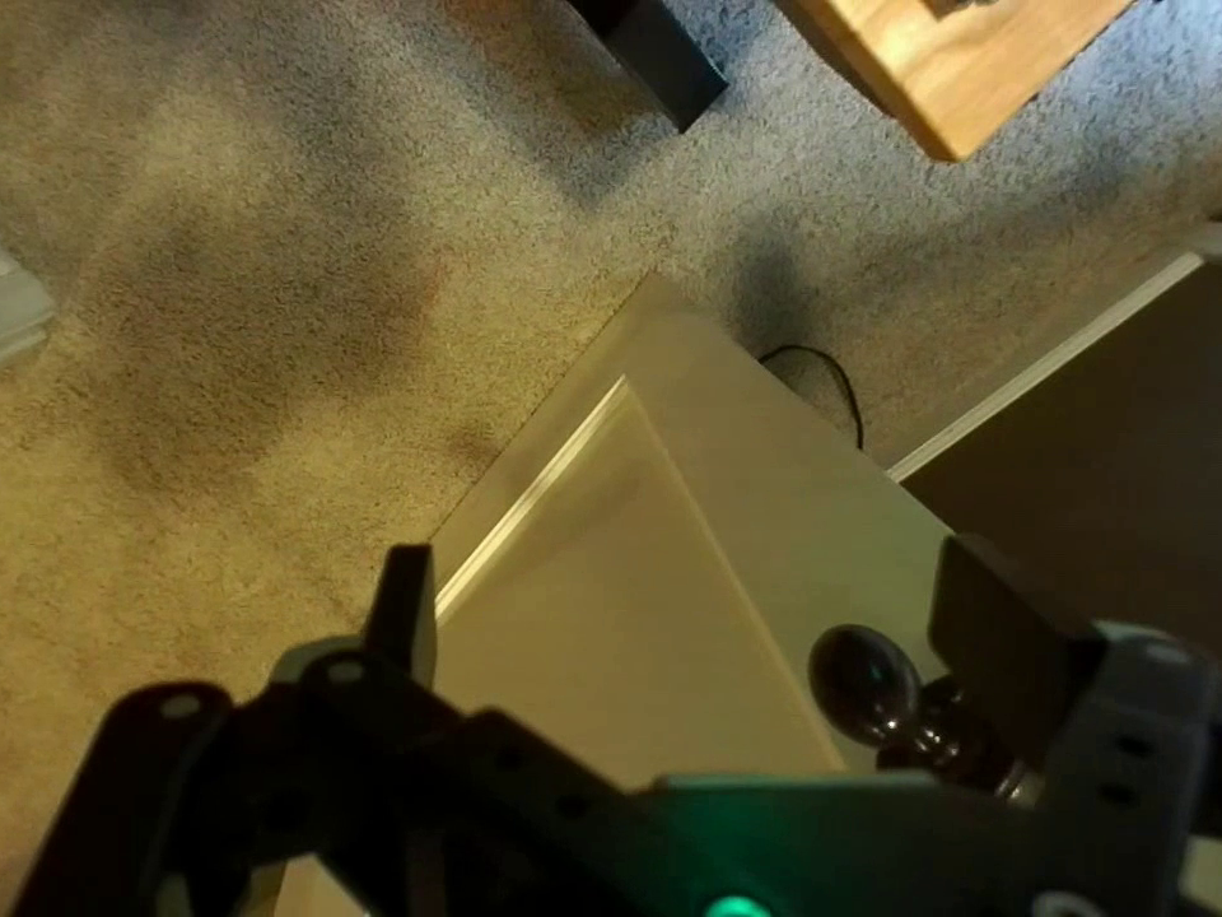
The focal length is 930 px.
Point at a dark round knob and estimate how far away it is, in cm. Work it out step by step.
Location: (864, 676)
Edge pixels: (842, 731), (885, 636)
Apparent size = sqrt((885 - 842)**2 + (731 - 636)**2) = 104 px
True size ~ 3.7 cm
Depth = focal length * true size / apparent size = 930 * 3.7 / 104 = 33.1 cm
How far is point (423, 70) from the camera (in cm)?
111.6
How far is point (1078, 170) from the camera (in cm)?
116.8
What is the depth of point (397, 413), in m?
1.28
